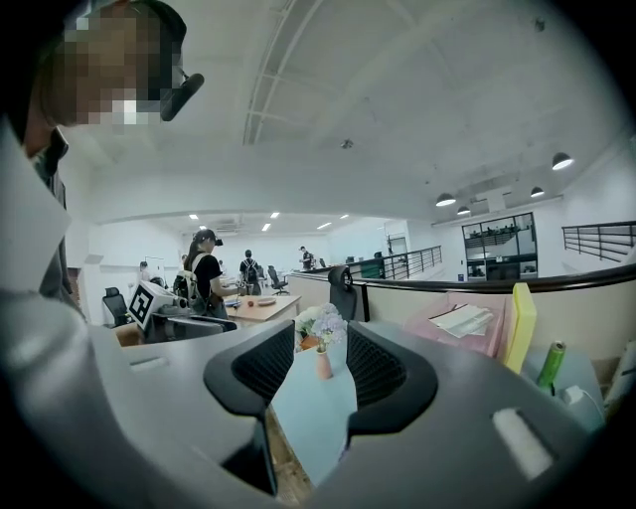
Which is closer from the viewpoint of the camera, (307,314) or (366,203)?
(307,314)

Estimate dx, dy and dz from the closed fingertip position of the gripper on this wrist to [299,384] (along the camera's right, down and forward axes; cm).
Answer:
(-7.4, 49.5, 36.9)

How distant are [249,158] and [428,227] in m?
7.00

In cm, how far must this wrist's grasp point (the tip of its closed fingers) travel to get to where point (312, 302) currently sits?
178.6

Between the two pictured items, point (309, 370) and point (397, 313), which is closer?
point (309, 370)

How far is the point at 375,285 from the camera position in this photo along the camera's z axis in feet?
3.35

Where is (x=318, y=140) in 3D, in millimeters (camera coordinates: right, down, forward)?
(-25, -2146, 2620)

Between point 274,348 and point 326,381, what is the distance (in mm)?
625

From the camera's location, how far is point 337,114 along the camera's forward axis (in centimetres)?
200.5

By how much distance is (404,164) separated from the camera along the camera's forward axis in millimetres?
3289

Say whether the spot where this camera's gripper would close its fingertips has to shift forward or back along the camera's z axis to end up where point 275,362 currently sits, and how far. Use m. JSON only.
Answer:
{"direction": "back", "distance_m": 0.028}

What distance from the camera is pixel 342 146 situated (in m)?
2.06

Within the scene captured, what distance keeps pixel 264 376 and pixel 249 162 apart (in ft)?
9.96

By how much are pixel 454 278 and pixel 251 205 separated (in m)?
7.97

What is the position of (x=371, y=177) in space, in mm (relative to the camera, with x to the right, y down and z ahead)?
(1348, -1849, 3602)

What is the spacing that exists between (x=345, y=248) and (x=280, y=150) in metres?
4.31

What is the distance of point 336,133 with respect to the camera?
8.146ft

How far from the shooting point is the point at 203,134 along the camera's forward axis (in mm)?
1782

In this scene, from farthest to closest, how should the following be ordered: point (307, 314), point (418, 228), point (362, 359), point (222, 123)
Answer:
point (418, 228)
point (222, 123)
point (307, 314)
point (362, 359)

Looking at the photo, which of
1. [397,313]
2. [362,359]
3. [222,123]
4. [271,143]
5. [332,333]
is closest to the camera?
[362,359]

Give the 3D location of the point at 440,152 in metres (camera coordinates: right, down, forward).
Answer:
(2.888, -2.278, 2.623)

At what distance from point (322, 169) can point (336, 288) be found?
268.2 centimetres

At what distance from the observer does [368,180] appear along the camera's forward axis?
356.1cm

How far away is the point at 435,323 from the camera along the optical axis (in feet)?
1.23

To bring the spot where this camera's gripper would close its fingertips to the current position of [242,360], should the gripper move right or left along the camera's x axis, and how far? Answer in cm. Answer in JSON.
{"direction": "left", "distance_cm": 2.9}

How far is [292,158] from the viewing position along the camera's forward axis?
270.6cm

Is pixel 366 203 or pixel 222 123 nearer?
pixel 222 123
